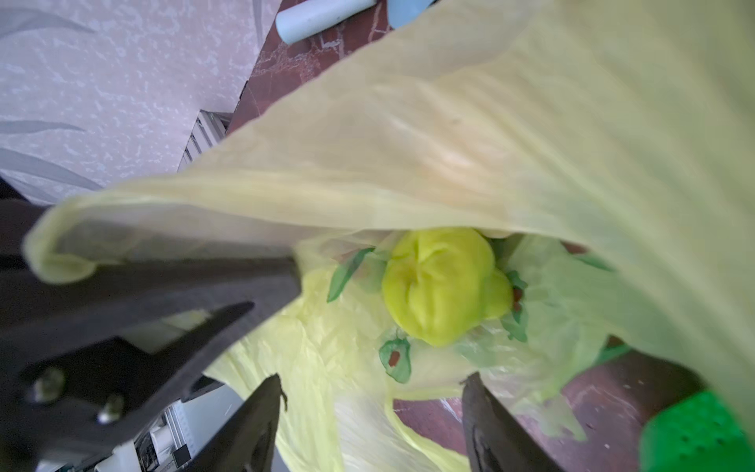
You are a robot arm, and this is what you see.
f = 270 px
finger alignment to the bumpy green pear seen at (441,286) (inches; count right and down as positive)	1.4, -0.4
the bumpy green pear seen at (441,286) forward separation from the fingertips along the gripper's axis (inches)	1.8
